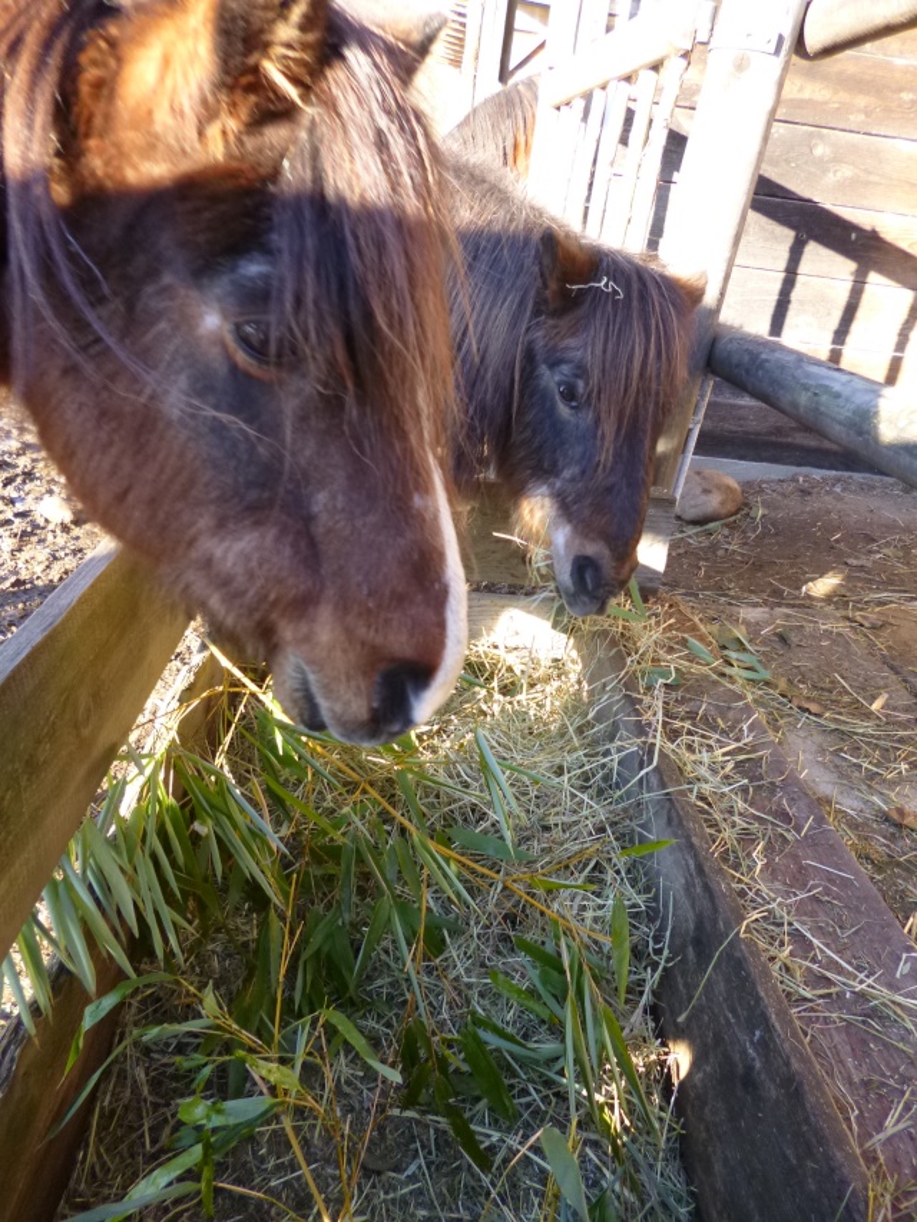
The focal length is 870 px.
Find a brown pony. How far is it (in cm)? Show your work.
Pixel: (560, 361)
Opposite edges: (496, 95), (612, 593)
Size in pixels = √((612 - 496)² + (593 - 95)²) = 511 px
Actual size ≈ 71.4 cm
Depth = focal length · actual size / size in pixels = 870 · 71.4 / 511 = 121.6 cm
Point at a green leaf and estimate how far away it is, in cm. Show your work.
Pixel: (70, 933)
Opposite edges: (50, 880), (93, 993)
Size in pixels = √((93 - 50)² + (993 - 880)²) = 121 px
Actual size ≈ 9.6 cm
Depth = focal length · actual size / size in pixels = 870 · 9.6 / 121 = 69.0 cm
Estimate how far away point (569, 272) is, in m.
1.172
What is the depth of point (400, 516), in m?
0.611
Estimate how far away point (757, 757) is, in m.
1.060
